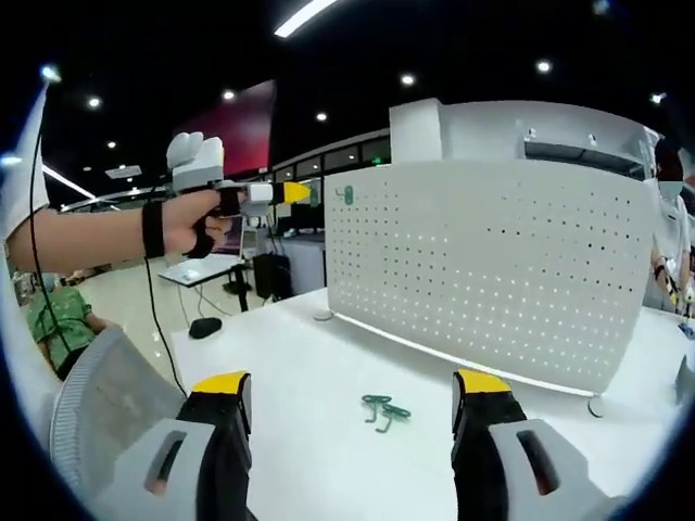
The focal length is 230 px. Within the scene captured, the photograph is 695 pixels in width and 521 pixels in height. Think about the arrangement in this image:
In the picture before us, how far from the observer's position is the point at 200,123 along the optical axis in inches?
25.05

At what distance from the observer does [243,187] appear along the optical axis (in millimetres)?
232

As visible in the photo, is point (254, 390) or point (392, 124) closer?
point (254, 390)

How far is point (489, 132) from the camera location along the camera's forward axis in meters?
2.01

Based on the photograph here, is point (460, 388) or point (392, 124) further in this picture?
point (392, 124)

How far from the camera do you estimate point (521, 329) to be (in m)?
0.29

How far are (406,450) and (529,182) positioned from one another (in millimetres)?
410

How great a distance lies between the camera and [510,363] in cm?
31.0

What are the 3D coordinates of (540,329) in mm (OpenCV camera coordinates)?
(308, 100, 270)

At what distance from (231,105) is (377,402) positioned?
969 millimetres

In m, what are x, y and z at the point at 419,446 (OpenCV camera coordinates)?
(0.087, 0.227, 0.217)

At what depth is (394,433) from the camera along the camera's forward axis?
244 millimetres

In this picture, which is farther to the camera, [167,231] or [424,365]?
[424,365]

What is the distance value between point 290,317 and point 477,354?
47.2cm

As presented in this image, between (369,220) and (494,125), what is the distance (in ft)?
8.94

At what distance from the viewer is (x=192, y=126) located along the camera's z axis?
25.49 inches

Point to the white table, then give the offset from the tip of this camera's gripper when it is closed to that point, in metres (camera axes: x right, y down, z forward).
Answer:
[315,358], offset (-0.082, 0.123, 0.298)

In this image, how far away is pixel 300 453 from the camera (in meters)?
0.21
